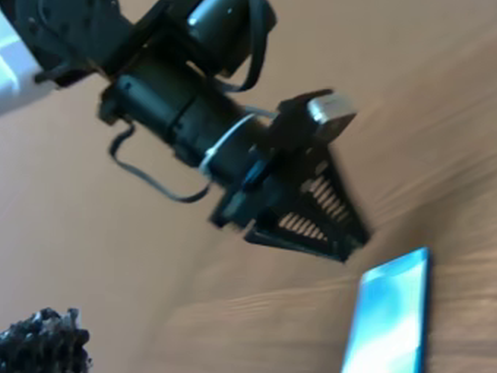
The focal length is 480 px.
1. Does the end effector have to travel left to line up with the phone at (382, 367)? (Y/N)
N
2. How far is the phone at (382, 367) from me, looking through this camera in centimetres?
35.3
